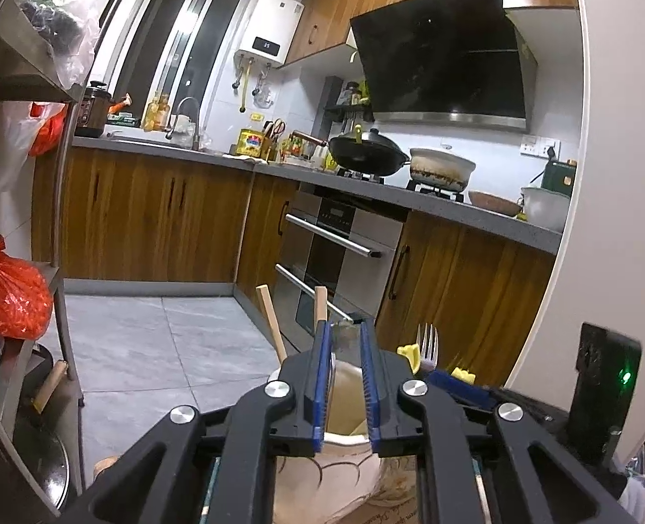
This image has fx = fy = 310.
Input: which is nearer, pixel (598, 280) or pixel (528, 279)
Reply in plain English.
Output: Pixel (598, 280), by the look of it.
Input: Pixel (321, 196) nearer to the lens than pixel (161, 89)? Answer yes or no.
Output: Yes.
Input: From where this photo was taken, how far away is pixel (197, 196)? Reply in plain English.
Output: Depth: 1.45 metres.
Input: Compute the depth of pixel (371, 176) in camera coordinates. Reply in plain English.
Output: 1.33 metres.
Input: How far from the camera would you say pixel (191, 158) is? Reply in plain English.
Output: 1.35 metres.
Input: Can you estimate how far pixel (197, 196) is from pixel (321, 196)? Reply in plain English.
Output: I get 0.73 metres.
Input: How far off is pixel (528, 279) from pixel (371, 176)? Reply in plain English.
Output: approx 0.94 metres
